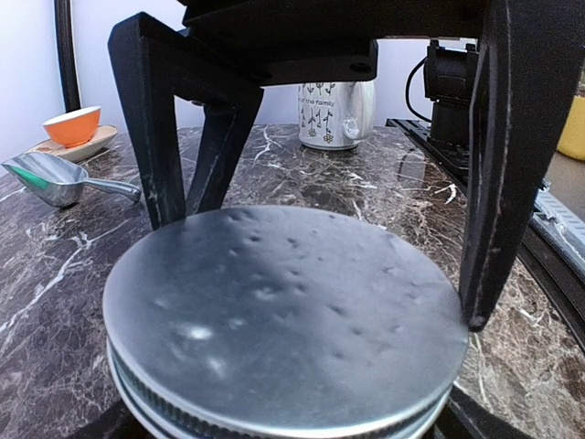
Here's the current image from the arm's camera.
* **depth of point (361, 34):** 88 millimetres
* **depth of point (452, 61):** 315 millimetres
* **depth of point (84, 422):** 95 millimetres
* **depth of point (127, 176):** 344 millimetres
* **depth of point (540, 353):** 115 millimetres
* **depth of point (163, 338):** 47 millimetres
